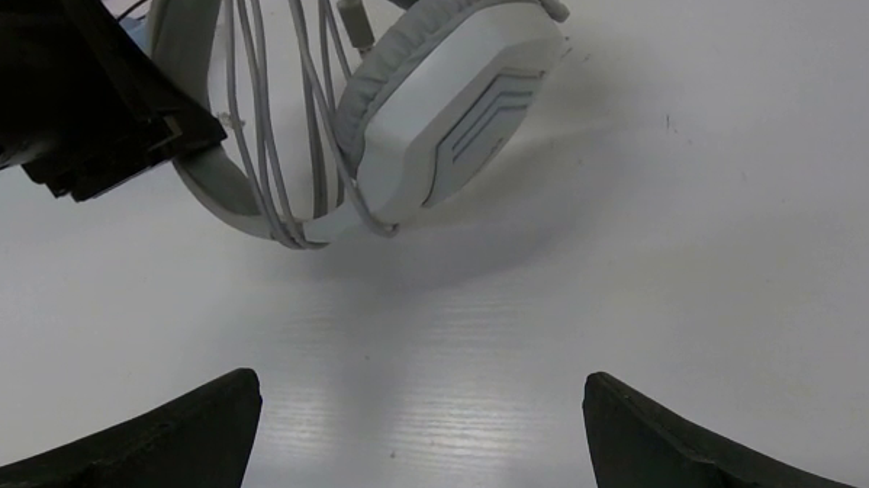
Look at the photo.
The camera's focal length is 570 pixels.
From the wrist camera view, how far is the headphones from the fingertips?
=> 131 millimeters
How far must I push the gripper forward so the fingertips line up with the ear cup at (446, 9)?
=> 153 millimeters
Give the lateral move that would center the gripper on the ear cup at (446, 9).
=> right: 7 millimeters
